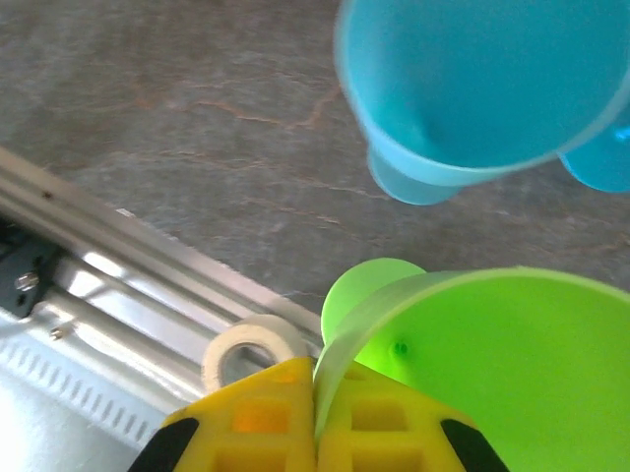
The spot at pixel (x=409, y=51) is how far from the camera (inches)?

It's roughly 6.2 in from the lens.

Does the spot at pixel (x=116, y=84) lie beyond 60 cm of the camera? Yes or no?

no

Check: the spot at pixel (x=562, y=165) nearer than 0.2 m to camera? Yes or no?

no

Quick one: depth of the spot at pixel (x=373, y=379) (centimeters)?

Maybe 7.9 cm.

